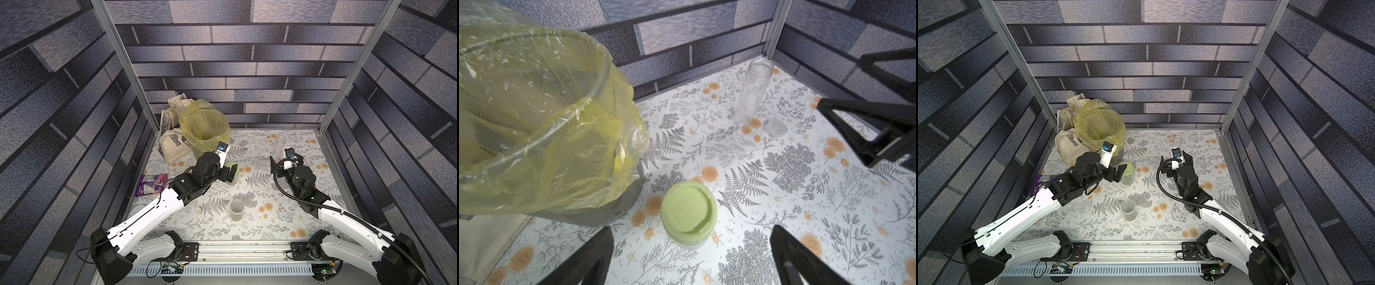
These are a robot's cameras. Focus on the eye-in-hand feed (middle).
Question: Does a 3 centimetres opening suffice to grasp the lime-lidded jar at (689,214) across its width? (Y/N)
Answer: N

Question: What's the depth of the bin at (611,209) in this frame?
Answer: 30.6 centimetres

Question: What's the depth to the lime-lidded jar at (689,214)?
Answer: 22.4 centimetres

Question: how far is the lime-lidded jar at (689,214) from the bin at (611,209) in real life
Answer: 17.1 centimetres

